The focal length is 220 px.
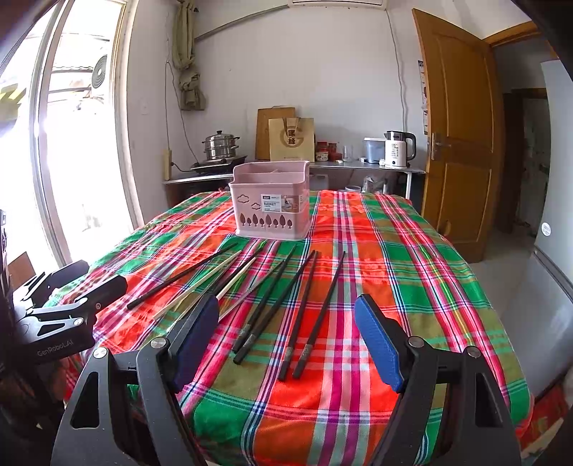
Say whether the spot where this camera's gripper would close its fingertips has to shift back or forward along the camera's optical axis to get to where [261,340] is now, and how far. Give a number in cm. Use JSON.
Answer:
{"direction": "forward", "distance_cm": 8.7}

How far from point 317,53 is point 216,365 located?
200.1 cm

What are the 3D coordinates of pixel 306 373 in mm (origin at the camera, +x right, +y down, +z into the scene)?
(19, 121, 175)

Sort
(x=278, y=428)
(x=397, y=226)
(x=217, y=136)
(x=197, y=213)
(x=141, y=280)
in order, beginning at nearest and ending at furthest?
(x=278, y=428) → (x=141, y=280) → (x=397, y=226) → (x=197, y=213) → (x=217, y=136)

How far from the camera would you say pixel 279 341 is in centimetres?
21.4

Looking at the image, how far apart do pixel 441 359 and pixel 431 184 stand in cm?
149.8

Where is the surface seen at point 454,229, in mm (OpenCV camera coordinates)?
(1279, -85, 1300)

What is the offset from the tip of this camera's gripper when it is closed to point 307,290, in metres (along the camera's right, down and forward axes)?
(0.028, 0.029, 0.152)

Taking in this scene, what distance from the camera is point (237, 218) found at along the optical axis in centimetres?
44.3

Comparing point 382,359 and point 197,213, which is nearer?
point 382,359

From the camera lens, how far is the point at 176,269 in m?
0.346

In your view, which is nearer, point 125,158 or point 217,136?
point 125,158

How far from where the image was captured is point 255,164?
0.475 metres

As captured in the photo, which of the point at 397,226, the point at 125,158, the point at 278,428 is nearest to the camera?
the point at 278,428

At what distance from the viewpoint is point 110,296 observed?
12.7 centimetres

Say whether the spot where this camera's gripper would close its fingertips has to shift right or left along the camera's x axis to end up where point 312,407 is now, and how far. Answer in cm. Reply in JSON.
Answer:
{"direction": "right", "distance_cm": 2.2}

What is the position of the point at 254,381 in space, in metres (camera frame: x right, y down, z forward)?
(-0.028, 0.127, 0.169)

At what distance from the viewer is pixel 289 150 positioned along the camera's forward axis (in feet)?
4.756

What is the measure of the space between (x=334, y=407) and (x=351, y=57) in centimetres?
201.4

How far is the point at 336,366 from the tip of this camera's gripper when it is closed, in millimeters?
106

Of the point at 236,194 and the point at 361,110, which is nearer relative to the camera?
the point at 236,194

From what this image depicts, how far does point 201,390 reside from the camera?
15.5cm

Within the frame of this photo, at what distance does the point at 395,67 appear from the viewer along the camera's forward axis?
47.25 inches

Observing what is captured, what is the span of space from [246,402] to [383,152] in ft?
5.238

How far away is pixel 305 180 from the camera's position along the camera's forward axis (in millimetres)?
395

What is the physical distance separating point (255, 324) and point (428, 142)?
147.9cm

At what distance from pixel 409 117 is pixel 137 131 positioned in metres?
2.055
